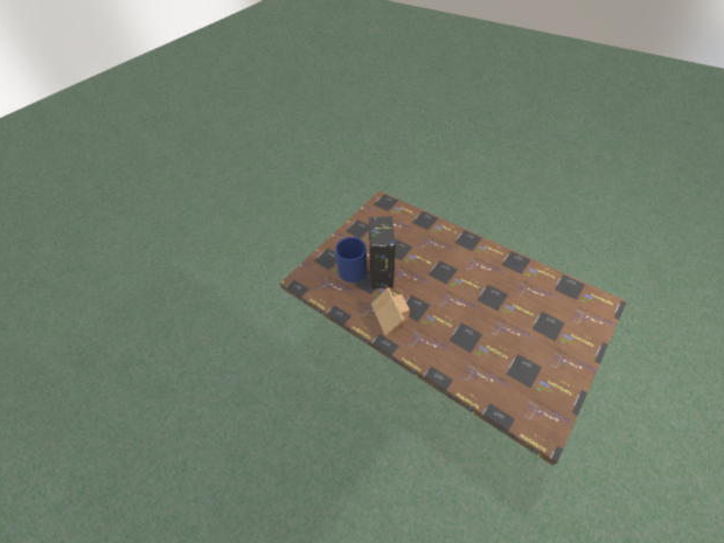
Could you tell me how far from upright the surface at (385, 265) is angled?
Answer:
0°
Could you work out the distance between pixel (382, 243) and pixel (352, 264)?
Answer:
13.5 centimetres
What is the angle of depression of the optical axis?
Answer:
51°
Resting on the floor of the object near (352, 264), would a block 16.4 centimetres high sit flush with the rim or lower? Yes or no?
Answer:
No
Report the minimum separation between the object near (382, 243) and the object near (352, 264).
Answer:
1.1 centimetres
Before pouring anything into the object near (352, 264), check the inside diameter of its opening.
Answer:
8.3 centimetres
